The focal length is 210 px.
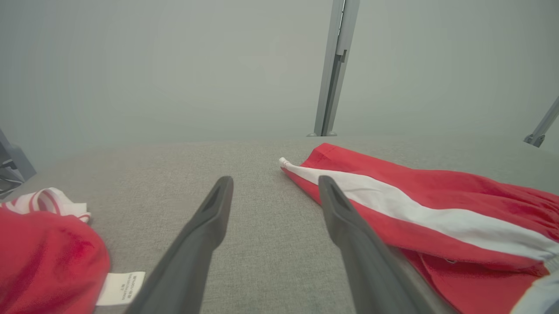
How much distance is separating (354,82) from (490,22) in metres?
0.45

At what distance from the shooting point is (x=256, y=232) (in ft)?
0.73

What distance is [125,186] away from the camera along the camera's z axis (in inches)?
11.05

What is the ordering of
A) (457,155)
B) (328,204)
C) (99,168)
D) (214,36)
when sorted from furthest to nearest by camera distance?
(214,36) > (457,155) > (99,168) > (328,204)

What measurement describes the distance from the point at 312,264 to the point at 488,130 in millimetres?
1085

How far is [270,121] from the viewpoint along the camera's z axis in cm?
69.7

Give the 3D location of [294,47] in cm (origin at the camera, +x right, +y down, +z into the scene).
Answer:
(4.2, -33.1, 58.8)

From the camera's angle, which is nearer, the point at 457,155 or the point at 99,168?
the point at 99,168

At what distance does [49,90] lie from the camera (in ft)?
1.76

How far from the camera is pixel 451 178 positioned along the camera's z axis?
24.6 centimetres

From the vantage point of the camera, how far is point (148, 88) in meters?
0.58

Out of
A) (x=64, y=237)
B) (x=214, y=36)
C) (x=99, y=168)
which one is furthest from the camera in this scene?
(x=214, y=36)

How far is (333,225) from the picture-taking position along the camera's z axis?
0.08m

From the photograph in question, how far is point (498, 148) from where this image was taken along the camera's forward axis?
0.44 m

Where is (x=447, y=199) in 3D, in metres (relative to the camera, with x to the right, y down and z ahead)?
(0.176, 0.034, 0.218)

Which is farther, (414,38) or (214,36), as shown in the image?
(414,38)

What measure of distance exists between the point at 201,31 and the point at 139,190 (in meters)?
0.45

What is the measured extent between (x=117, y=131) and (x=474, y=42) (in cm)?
114.0

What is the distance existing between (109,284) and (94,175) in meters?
0.20

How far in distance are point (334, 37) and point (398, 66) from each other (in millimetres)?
231

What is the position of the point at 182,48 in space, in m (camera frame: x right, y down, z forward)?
(-0.248, -0.308, 0.544)

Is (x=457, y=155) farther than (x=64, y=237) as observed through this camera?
Yes

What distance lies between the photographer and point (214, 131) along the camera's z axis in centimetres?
68.3
